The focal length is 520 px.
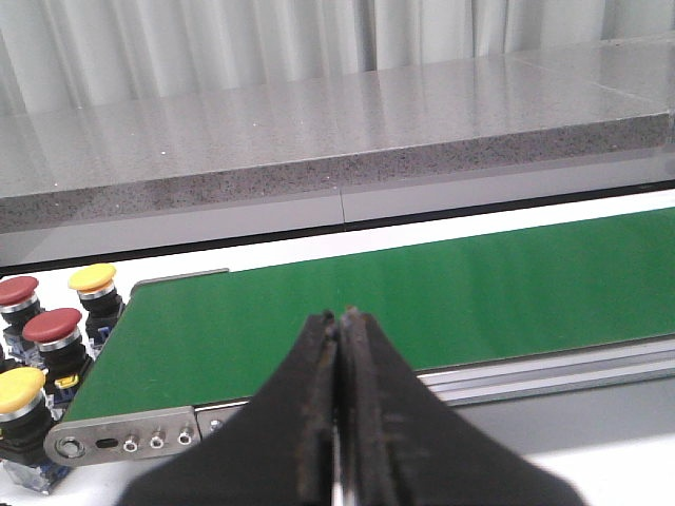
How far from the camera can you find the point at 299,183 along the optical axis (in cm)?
59.0

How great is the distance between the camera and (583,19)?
116.2 cm

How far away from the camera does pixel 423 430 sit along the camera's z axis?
71 mm

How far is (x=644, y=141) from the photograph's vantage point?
22.84 inches

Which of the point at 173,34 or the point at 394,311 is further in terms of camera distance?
the point at 173,34

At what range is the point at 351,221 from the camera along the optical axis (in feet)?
2.056

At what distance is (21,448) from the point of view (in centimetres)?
31.5

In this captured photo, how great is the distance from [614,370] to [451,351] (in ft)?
0.286

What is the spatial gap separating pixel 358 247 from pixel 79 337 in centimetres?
29.6

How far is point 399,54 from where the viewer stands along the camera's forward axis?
1.166m

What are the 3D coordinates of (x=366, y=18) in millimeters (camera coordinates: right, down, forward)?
(61, -460, 1132)

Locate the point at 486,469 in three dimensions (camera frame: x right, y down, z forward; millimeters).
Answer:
(18, 29, 63)

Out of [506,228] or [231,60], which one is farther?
[231,60]

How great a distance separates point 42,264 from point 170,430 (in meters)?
0.451

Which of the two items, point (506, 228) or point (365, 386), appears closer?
point (365, 386)

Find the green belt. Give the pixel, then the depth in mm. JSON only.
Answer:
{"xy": [422, 296], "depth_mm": 347}

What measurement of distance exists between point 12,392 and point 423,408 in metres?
0.316

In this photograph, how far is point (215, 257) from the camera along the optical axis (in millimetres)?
599
